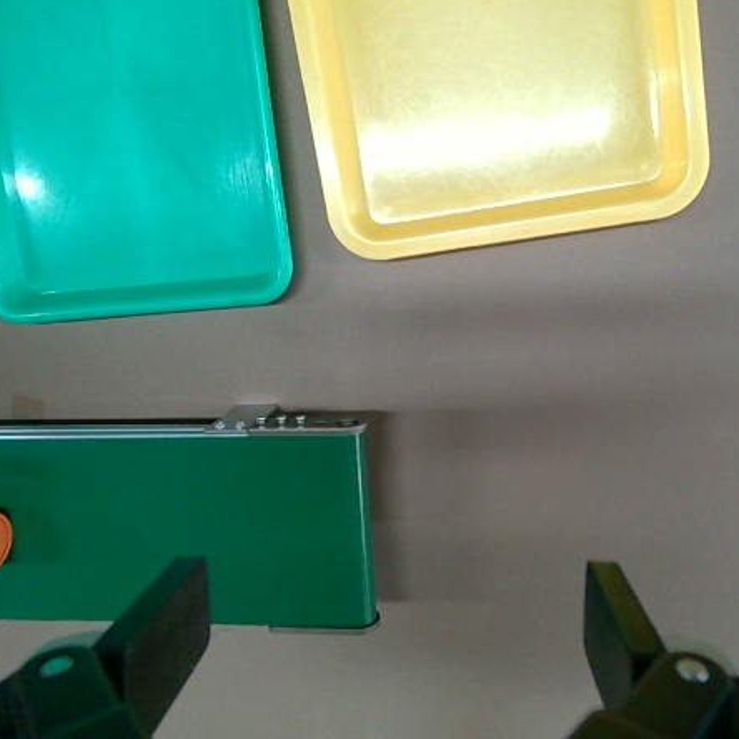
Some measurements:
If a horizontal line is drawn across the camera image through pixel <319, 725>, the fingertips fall above it.
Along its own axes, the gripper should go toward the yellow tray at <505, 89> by 56 millimeters right and 204 millimeters up.
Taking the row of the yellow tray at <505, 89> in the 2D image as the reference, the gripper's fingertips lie below it.
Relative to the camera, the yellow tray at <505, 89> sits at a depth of 456 millimeters.
